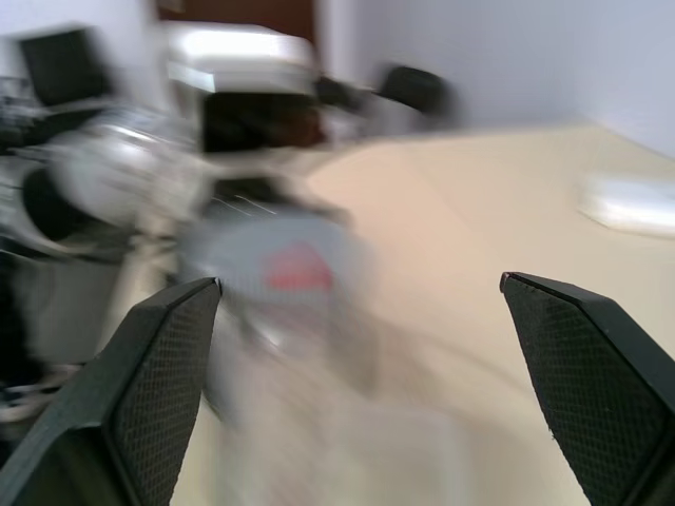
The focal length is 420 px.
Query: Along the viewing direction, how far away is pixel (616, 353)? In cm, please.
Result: about 6.4 centimeters
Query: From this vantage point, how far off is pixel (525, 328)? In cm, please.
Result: about 9.3 centimeters
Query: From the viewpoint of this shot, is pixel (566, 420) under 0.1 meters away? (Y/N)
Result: Y
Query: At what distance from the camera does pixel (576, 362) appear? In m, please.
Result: about 0.073 meters
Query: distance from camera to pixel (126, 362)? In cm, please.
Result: about 6.3 centimeters
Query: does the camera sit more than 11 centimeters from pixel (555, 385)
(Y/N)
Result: N
